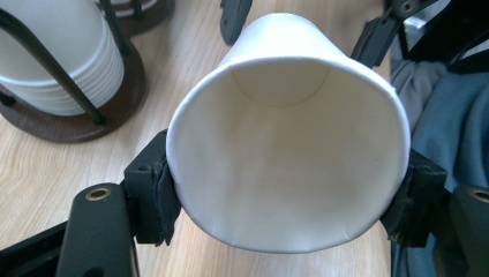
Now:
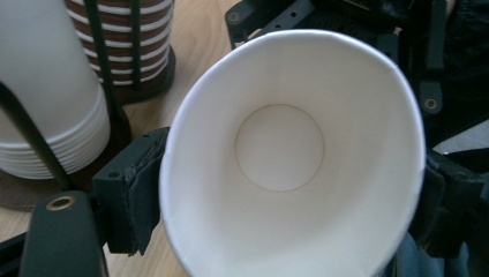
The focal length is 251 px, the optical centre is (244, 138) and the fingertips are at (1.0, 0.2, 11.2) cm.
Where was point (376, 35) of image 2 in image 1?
out of view
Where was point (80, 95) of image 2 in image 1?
[86, 27]
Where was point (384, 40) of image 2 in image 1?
out of view
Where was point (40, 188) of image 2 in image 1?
[76, 123]
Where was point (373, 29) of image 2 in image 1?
out of view
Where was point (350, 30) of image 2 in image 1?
out of view
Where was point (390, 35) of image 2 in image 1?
out of view
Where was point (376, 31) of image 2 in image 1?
out of view
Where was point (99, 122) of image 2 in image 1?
[111, 54]
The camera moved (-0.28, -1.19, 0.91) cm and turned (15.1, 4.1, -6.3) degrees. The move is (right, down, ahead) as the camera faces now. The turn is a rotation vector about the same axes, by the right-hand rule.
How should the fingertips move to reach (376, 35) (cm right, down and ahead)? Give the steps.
In image 1: out of view, so can't triangulate
Depth ≈ 13.5 cm
Right of the camera = (x - centre x) · depth / focal length = (376 - 244) · 13.5 / 251 = 7.1 cm
Down from the camera = (y - centre y) · depth / focal length = (35 - 138) · 13.5 / 251 = -5.5 cm
Offset = (right, down, depth) - fingertips = (7.1, -5.5, 13.5) - (1.0, 0.2, 11.2) = (6.1, -5.7, 2.3) cm
If I closed now, would that point be between the fingertips? no
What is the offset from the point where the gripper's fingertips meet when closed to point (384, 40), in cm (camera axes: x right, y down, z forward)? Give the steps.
In image 1: out of view, so can't triangulate
Depth ≈ 13.2 cm
Right of the camera = (x - centre x) · depth / focal length = (384 - 244) · 13.2 / 251 = 7.4 cm
Down from the camera = (y - centre y) · depth / focal length = (40 - 138) · 13.2 / 251 = -5.2 cm
Offset = (right, down, depth) - fingertips = (7.4, -5.2, 13.2) - (1.0, 0.2, 11.2) = (6.4, -5.4, 2.0) cm
If I closed now, would that point be between the fingertips? no
